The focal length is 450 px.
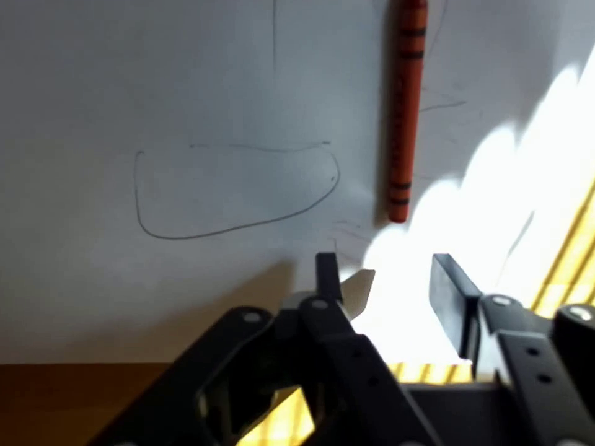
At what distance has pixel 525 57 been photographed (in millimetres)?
153

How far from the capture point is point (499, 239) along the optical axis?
0.626ft

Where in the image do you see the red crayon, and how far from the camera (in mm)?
[406, 118], 152 mm

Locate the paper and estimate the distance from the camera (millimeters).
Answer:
(48,205), 149 millimeters

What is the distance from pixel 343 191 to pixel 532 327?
7.6 centimetres

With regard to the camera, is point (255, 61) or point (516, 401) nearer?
point (516, 401)

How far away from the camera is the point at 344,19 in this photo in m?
0.136

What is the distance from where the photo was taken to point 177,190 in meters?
0.154

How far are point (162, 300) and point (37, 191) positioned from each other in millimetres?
58

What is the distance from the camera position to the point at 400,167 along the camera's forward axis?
16.1 centimetres

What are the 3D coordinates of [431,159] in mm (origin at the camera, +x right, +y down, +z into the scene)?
(49, -23, 166)

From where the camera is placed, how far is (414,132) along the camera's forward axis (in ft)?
0.512

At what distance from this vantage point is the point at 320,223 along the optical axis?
0.170 meters

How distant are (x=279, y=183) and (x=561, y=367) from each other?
3.95 inches

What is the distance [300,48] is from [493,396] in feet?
0.352

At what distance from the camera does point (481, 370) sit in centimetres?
12.1

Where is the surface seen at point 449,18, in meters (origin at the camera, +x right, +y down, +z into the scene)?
(0.048, -0.064, 0.142)

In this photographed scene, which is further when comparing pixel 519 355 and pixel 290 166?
pixel 290 166

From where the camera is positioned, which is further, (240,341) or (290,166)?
(290,166)
